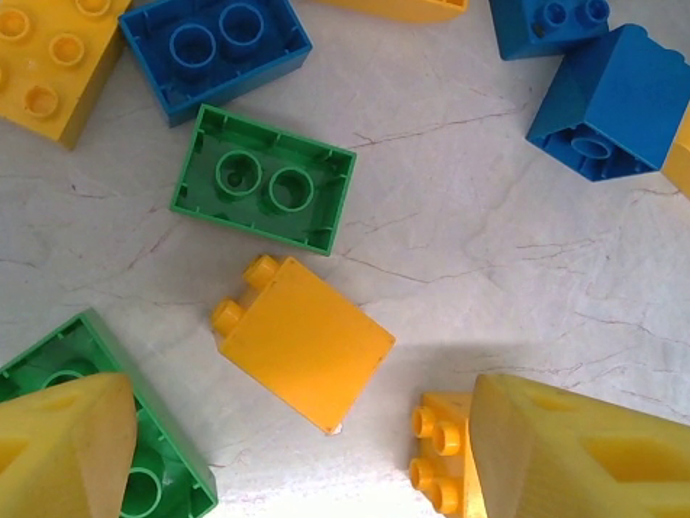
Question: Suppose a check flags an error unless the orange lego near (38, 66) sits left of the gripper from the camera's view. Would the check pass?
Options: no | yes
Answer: yes

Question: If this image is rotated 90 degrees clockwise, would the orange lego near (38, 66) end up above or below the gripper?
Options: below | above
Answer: above

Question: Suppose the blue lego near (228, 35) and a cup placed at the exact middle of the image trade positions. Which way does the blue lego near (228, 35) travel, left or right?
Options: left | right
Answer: right

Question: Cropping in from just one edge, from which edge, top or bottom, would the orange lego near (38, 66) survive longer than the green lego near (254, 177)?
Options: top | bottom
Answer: bottom

